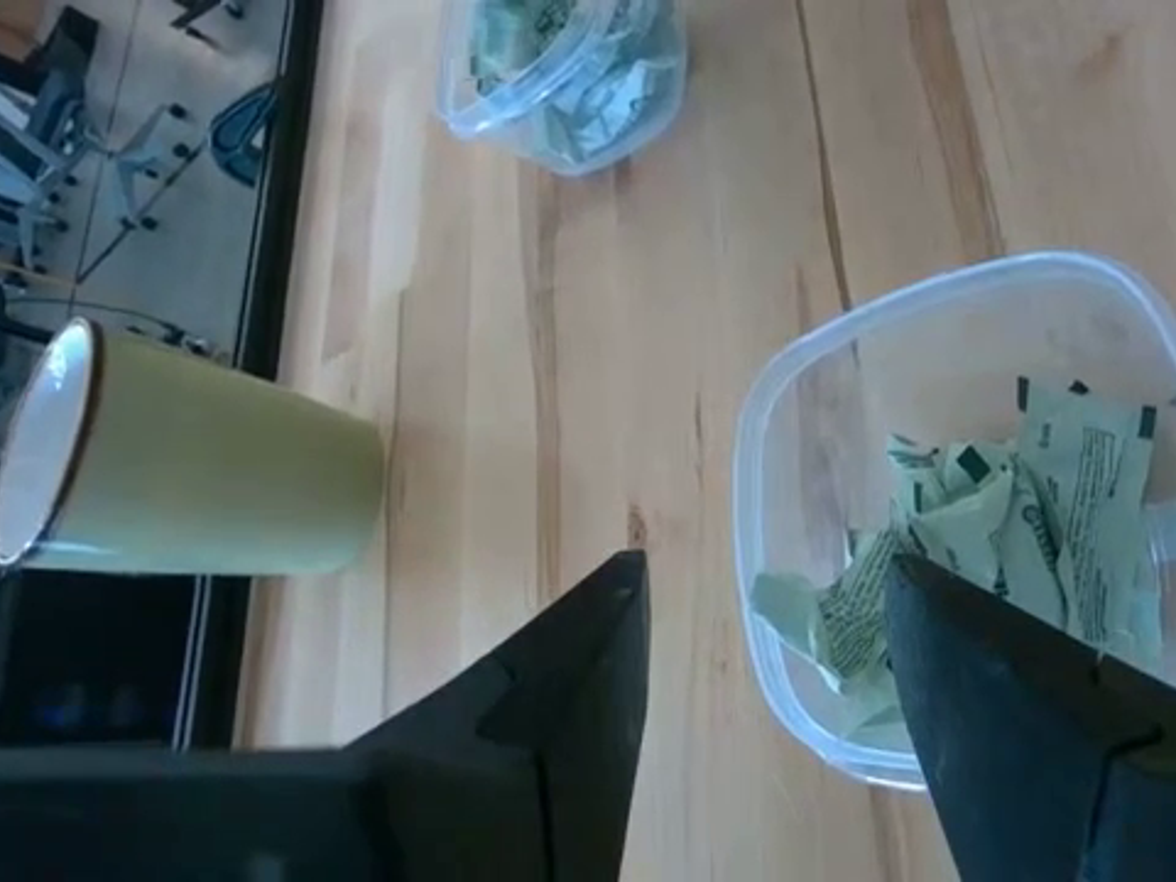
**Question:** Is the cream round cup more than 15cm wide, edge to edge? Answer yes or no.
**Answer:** No

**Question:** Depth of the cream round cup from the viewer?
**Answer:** 29.2cm

